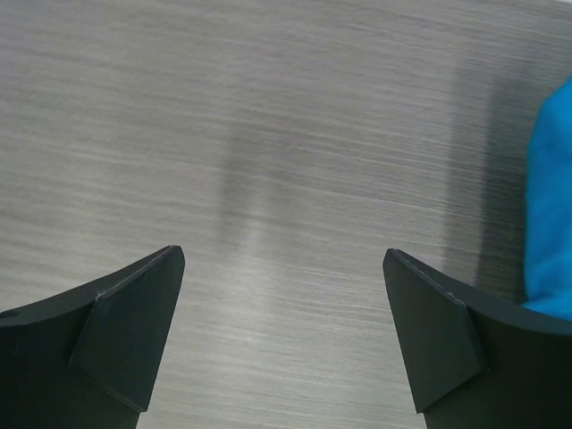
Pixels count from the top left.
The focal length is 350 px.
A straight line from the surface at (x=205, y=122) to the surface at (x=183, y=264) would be 170 mm long.
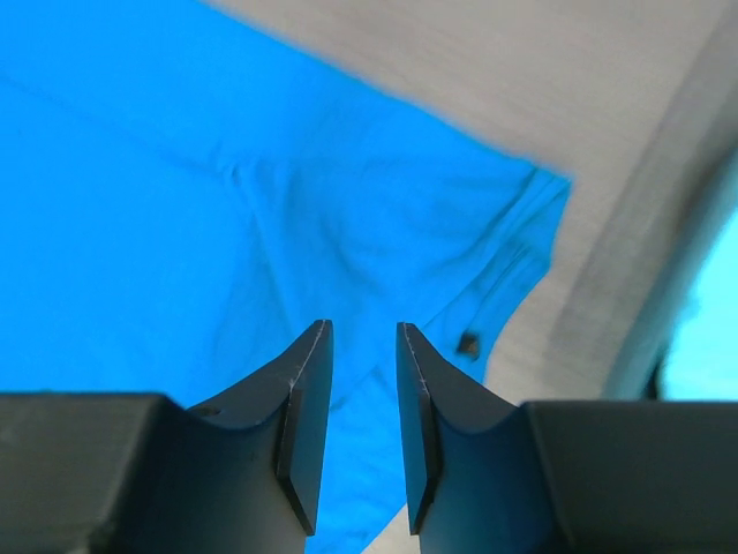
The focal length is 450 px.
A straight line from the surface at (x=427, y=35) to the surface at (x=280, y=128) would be 122 mm long.
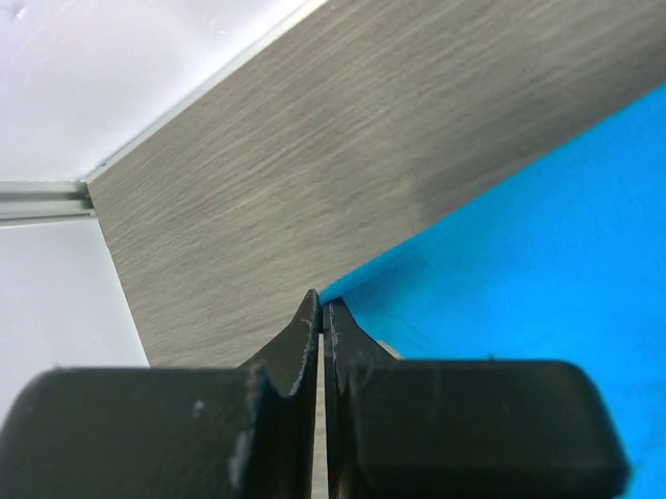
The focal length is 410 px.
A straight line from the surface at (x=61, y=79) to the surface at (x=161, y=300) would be 172 mm long.
